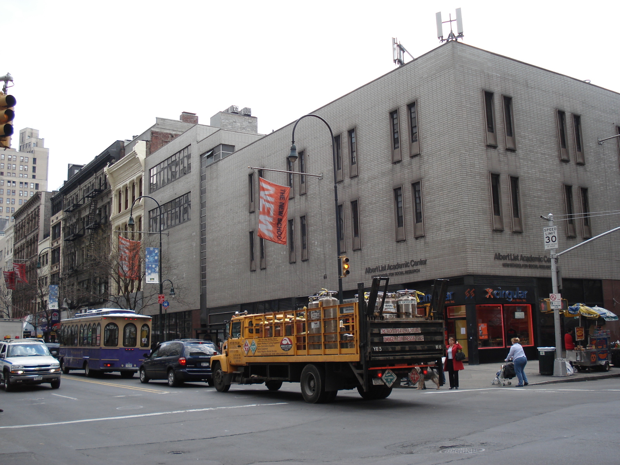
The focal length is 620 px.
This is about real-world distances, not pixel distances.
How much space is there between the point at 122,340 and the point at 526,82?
938 inches

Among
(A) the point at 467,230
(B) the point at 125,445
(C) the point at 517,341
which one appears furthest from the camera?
(A) the point at 467,230

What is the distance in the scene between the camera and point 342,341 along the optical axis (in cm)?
1489

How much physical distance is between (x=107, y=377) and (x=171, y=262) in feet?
75.2

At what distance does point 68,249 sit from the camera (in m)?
74.0

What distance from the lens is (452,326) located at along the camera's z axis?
28875 mm

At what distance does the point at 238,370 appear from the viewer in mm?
19578

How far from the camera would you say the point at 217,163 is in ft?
155

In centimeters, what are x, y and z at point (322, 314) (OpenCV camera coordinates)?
(32, 210, 1577)

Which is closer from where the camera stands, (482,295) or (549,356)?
(549,356)

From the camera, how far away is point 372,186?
32844mm

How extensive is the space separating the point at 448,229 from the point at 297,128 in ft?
47.6

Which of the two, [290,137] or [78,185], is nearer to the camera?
[290,137]

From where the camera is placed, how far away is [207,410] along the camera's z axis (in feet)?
50.2

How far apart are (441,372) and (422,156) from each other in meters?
15.1

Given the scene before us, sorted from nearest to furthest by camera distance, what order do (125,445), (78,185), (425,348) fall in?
(125,445) → (425,348) → (78,185)

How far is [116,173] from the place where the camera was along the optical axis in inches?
2472

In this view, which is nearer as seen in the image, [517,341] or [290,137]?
[517,341]

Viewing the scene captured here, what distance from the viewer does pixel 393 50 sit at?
1453 inches

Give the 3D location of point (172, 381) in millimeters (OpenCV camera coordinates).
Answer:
(-5038, 5435, 22656)

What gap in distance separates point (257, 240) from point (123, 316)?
14246mm

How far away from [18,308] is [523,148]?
62488 mm

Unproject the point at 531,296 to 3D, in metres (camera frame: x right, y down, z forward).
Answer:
(10.58, 3.07, 29.66)
